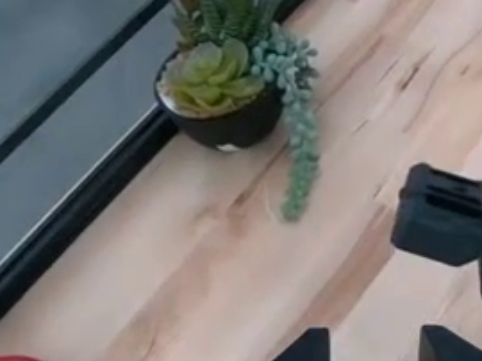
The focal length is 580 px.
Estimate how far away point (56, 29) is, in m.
2.120
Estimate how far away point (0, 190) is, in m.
1.761
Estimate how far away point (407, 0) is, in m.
0.518
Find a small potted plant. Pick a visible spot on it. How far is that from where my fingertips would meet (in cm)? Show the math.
Where the fingertips would meet: at (380, 353), depth: about 11.0 cm
Small potted plant: at (238, 75), depth: about 41.6 cm
Ahead = object depth - fingertip depth = 41.6 - 11.0 = 30.6 cm
Right of the fingertips: about -7.4 cm
Down from the fingertips: about -14.6 cm
Total distance = sqrt(ahead^2 + right^2 + down^2) = sqrt(30.6^2 + (-7.4)^2 + (-14.6)^2) = 34.7 cm
